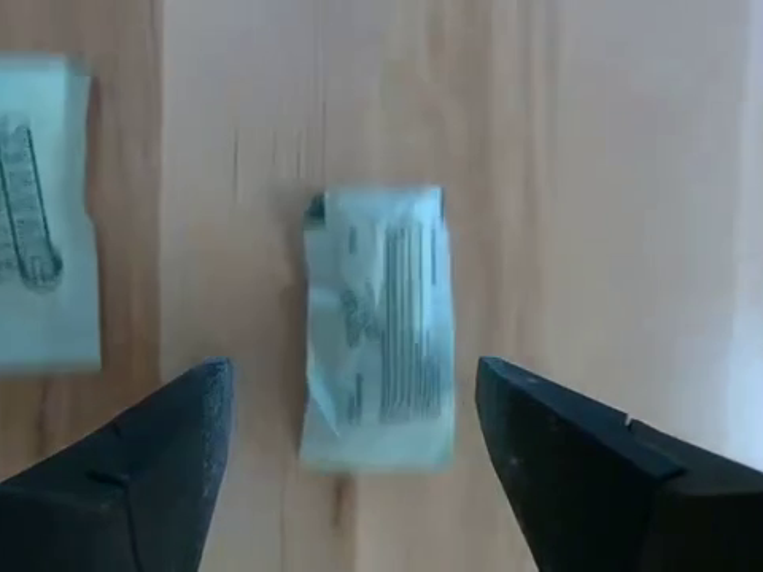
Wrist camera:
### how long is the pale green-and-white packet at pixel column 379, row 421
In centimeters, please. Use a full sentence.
The longest side of the pale green-and-white packet at pixel column 379, row 421 is approximately 6.1 centimeters.

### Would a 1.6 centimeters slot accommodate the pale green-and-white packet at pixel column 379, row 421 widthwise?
no

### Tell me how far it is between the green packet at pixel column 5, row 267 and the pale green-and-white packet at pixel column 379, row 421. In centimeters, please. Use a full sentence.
The Euclidean distance from the green packet at pixel column 5, row 267 to the pale green-and-white packet at pixel column 379, row 421 measures 8.3 centimeters.

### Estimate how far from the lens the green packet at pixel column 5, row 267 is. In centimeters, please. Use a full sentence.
From the lens, the green packet at pixel column 5, row 267 is about 10.2 centimeters away.

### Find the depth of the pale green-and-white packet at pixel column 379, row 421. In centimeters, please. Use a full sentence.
The pale green-and-white packet at pixel column 379, row 421 lies at roughly 11.2 centimeters from the camera.

